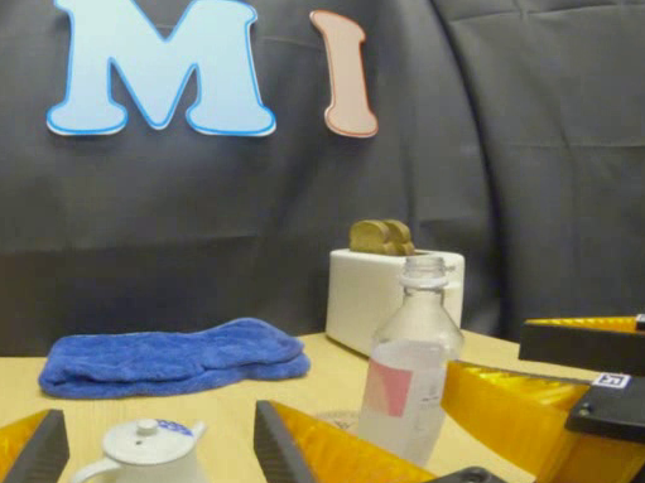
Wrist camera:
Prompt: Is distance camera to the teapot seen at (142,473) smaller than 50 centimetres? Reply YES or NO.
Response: YES

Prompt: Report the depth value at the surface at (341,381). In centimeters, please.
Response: 52.8 centimetres

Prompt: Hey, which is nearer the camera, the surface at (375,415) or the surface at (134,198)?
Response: the surface at (375,415)

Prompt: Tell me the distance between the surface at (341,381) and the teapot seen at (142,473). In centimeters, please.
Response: 35.7 centimetres

